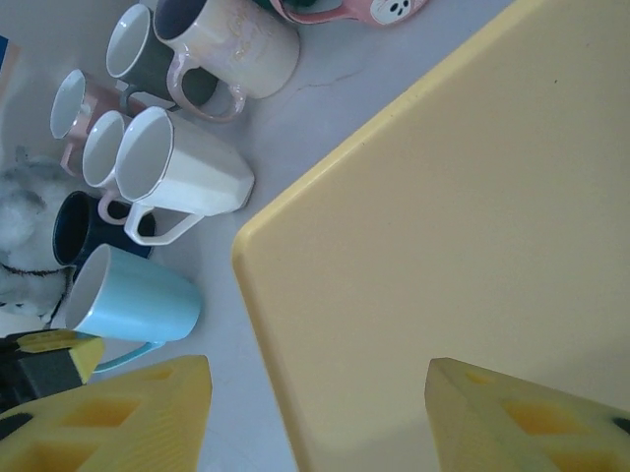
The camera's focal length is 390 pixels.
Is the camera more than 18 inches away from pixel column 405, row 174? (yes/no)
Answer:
no
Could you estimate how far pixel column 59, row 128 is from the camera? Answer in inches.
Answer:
17.6 inches
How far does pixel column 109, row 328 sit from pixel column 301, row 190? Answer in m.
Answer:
0.214 metres
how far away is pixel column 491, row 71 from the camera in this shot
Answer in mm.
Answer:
280 millimetres
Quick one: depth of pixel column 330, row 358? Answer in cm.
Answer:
31.4 centimetres
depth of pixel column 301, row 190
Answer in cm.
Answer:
36.1 centimetres
